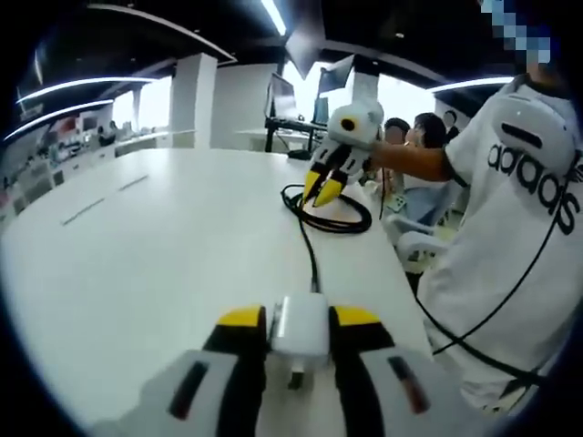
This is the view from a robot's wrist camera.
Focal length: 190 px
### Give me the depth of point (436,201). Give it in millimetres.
764

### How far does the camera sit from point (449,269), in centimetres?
23.7

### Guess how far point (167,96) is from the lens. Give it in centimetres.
360.0

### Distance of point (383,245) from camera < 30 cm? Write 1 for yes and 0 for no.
1

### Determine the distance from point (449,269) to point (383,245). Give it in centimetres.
14.5

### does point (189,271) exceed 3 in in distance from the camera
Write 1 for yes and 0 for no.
1

